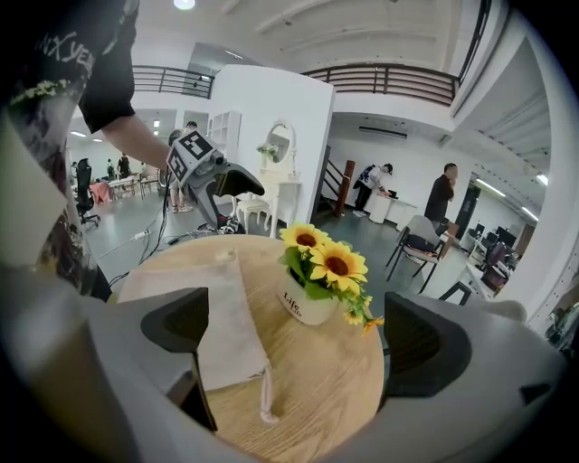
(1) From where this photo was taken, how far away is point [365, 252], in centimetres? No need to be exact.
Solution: 190
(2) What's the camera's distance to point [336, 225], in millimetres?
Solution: 2686
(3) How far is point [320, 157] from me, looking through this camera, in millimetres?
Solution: 1576
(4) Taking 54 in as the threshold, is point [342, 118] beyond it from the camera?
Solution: Yes
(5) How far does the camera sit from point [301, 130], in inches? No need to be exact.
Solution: 62
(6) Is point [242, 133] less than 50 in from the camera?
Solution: No
